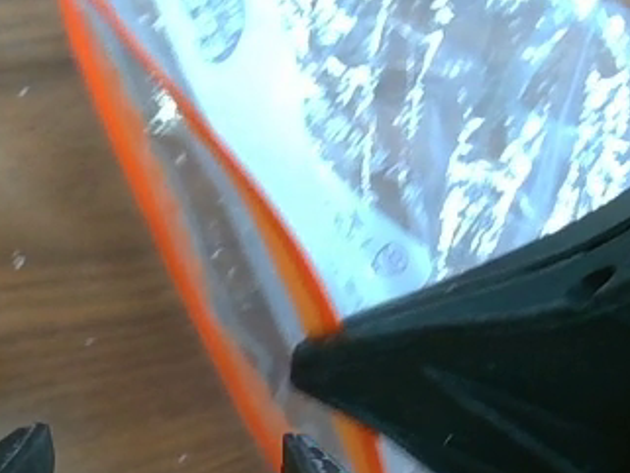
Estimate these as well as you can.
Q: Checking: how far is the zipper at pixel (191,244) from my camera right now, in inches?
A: 7.5 in
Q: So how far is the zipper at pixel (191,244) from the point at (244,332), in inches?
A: 1.1 in
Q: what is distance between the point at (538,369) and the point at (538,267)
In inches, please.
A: 0.8 in
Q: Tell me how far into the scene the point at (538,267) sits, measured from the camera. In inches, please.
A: 6.2 in
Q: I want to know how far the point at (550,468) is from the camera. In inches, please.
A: 6.2 in
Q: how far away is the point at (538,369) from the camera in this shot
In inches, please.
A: 6.0 in
